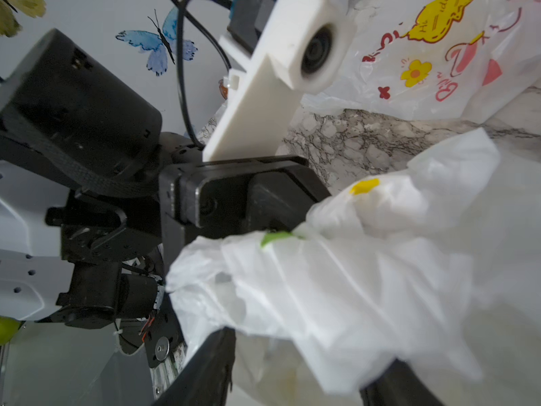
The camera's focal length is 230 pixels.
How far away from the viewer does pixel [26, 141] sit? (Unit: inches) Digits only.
4.2

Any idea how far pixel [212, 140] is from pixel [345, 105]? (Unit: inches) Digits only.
9.2

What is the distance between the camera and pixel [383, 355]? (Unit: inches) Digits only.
2.3

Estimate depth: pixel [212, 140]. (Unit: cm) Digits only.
11.4

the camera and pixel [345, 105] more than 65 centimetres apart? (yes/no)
No.

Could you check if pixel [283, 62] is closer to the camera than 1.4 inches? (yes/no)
No.

